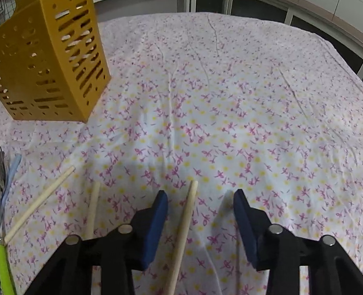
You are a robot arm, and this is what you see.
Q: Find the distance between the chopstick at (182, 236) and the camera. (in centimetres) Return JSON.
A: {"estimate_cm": 11.3}
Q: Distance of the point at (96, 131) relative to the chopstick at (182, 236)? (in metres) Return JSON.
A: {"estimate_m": 0.122}
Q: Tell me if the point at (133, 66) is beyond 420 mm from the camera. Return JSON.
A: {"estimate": false}
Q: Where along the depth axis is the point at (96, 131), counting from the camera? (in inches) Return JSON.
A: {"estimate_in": 6.5}
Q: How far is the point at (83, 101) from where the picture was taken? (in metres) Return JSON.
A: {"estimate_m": 0.164}
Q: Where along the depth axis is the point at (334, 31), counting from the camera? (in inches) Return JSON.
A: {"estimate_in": 20.5}
